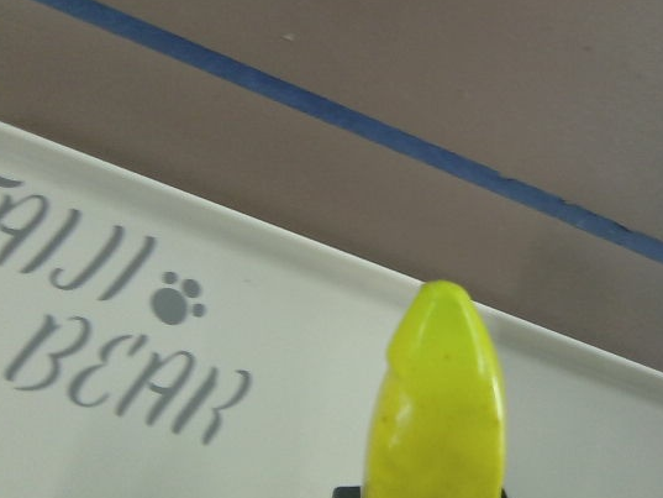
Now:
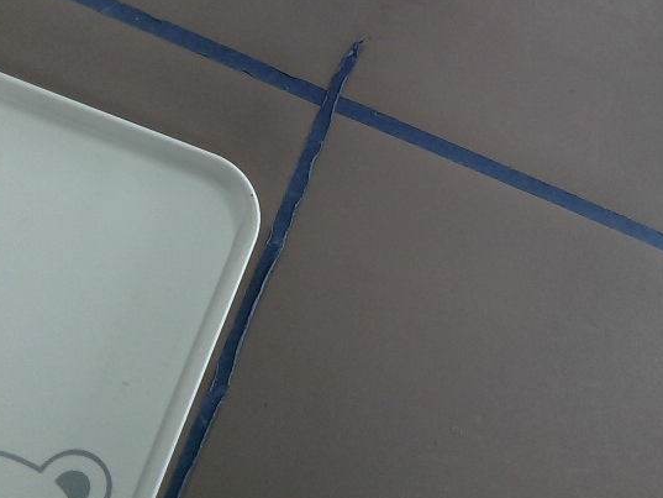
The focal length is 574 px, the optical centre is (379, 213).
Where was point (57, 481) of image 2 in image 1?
out of view
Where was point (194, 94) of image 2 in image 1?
out of view
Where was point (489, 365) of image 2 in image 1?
out of view
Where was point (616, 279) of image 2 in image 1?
out of view
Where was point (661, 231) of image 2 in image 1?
out of view
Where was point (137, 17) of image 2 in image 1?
[614, 230]
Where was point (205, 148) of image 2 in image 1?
out of view
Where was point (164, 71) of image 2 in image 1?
[647, 291]
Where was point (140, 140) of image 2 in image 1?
[642, 381]
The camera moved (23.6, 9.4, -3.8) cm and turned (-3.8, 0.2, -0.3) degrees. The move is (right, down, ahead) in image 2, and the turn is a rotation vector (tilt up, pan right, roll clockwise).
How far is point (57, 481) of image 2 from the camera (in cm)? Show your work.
Match in image 1: out of view, so can't triangulate
Depth: about 27.4 cm
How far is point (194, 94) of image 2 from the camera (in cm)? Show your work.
Match in image 1: out of view, so can't triangulate
Depth: about 30.6 cm
